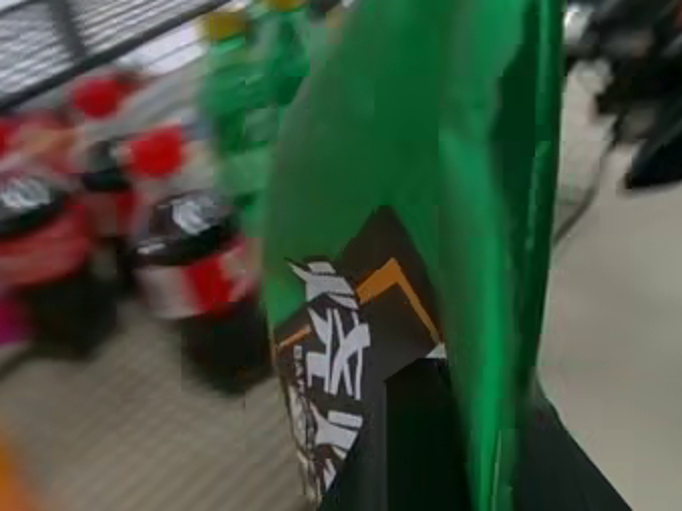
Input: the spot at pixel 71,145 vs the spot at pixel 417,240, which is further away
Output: The spot at pixel 71,145.
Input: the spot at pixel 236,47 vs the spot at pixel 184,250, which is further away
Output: The spot at pixel 236,47.
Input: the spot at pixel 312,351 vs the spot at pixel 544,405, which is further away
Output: The spot at pixel 312,351.
